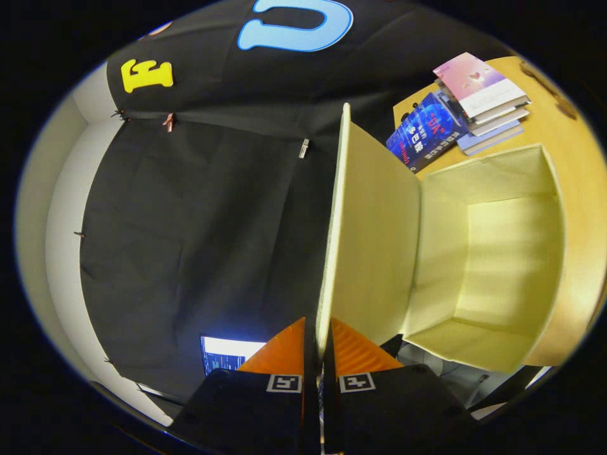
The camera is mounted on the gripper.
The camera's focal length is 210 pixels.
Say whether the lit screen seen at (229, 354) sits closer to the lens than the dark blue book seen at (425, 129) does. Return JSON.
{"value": false}

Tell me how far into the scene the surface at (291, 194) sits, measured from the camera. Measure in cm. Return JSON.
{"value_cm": 90.2}

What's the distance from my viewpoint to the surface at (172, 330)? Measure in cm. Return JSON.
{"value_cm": 71.5}

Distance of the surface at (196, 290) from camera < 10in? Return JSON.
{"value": false}

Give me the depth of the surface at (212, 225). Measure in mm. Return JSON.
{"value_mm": 821}

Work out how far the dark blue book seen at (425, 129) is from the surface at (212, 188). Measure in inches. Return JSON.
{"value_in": 32.3}

